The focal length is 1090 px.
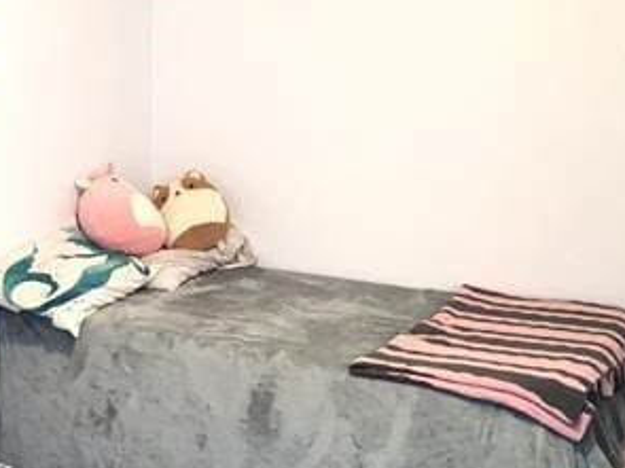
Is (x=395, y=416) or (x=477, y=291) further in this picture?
(x=477, y=291)

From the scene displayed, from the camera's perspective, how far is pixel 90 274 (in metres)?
3.26

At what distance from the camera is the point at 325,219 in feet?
12.5

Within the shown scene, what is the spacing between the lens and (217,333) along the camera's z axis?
3.06 meters

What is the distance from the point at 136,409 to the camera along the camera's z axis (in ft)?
10.1

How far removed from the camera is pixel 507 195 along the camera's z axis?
11.6 feet

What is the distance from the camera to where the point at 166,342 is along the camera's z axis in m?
3.05

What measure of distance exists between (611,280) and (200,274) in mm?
1294

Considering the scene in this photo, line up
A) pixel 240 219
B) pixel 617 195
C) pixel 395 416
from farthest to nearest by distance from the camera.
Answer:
1. pixel 240 219
2. pixel 617 195
3. pixel 395 416

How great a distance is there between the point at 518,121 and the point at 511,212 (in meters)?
0.29

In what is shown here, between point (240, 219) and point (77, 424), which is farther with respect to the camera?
point (240, 219)

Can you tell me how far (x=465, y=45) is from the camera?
11.5 ft

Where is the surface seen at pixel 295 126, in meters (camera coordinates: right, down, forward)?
(-0.06, -0.38, 3.82)

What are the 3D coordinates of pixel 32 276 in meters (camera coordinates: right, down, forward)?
(-0.84, 0.13, 3.20)

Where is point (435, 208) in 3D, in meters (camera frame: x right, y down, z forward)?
(0.40, -0.08, 3.64)

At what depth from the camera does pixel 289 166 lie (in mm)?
3862

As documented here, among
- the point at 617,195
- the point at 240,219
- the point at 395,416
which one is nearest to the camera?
the point at 395,416

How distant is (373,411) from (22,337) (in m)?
1.15

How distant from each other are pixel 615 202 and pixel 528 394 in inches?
37.6

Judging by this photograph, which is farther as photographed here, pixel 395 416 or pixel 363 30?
pixel 363 30

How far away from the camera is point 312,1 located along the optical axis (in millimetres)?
3723

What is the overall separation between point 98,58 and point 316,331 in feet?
4.29

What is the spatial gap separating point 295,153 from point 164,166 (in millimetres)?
562
